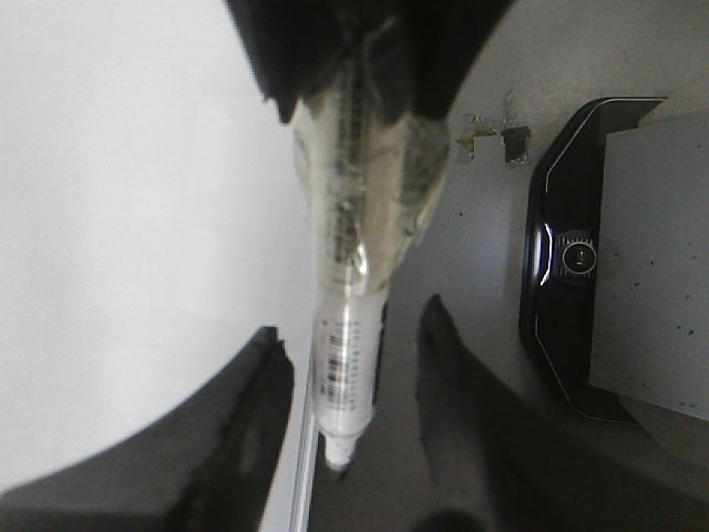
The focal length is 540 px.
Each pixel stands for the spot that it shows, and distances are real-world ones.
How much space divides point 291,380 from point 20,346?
221 millimetres

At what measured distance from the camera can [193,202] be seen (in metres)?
0.331

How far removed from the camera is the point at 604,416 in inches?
34.05

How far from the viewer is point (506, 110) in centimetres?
103.3

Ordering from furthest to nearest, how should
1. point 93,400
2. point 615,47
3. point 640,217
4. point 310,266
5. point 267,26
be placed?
point 615,47 → point 640,217 → point 310,266 → point 93,400 → point 267,26

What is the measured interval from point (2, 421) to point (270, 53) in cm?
27.8

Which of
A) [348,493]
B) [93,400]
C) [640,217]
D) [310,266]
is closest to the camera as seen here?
[93,400]

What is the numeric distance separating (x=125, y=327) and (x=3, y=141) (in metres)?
0.114

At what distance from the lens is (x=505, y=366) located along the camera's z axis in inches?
40.29

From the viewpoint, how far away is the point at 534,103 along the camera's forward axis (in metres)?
1.022

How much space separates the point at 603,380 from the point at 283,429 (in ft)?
2.530

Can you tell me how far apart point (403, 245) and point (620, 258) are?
2.399ft

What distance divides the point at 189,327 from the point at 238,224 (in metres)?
0.072

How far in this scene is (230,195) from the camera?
0.349m

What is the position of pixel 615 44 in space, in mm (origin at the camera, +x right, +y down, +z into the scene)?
(472, -356, 994)

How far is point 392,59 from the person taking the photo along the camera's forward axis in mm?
79

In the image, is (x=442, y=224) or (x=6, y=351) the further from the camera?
(x=442, y=224)

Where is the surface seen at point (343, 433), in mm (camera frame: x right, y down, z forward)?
(-2, 41, 116)

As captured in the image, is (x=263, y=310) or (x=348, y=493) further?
(x=348, y=493)

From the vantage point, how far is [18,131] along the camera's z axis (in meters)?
0.264

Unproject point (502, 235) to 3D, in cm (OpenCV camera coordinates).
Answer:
(27.8, -1.1, 102.9)

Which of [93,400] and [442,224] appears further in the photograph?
[442,224]

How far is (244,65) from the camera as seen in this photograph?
0.346 meters
